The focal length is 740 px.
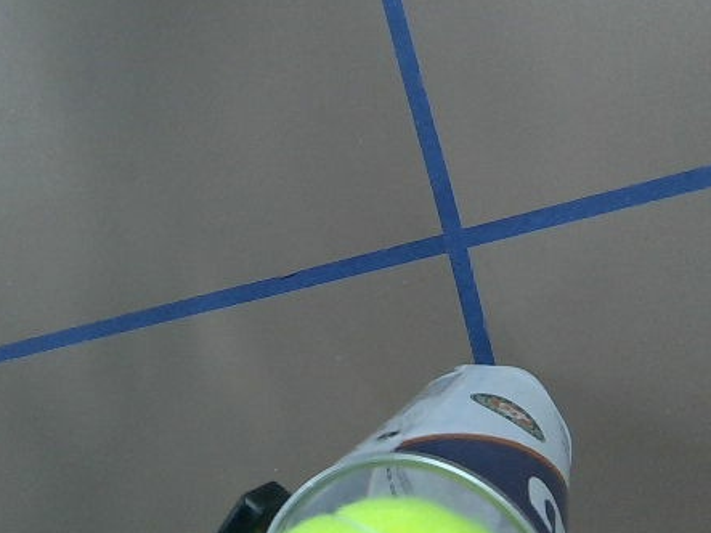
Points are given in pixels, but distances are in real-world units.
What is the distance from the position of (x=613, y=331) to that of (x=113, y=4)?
34.0 centimetres

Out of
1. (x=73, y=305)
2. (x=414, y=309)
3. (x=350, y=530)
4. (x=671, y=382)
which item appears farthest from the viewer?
(x=73, y=305)

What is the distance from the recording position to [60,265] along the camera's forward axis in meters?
0.453

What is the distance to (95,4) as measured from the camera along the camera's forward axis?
0.445 metres

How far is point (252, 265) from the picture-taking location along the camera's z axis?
417mm

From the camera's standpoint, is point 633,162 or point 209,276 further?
point 209,276

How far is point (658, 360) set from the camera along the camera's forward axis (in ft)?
1.176

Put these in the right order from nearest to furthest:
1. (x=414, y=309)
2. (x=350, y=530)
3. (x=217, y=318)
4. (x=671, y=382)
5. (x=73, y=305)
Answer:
(x=350, y=530) < (x=671, y=382) < (x=414, y=309) < (x=217, y=318) < (x=73, y=305)

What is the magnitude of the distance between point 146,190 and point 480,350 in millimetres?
215

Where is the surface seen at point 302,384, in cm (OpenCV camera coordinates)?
(-2.9, 6.5, 40.9)

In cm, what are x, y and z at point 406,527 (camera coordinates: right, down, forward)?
(0.9, 4.7, 13.5)

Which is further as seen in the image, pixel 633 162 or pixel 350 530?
pixel 633 162

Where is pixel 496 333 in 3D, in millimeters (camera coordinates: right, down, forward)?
(72, 34, 380)

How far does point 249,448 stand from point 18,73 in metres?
0.277

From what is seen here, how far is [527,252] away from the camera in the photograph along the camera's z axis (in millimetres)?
375

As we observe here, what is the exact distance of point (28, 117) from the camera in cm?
45.9

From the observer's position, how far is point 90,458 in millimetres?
448

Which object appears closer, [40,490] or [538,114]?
[538,114]

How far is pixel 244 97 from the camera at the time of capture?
417 millimetres

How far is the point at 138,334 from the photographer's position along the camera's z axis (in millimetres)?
438

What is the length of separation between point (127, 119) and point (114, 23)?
0.195 ft

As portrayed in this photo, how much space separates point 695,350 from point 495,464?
202 millimetres

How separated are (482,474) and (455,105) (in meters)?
0.241
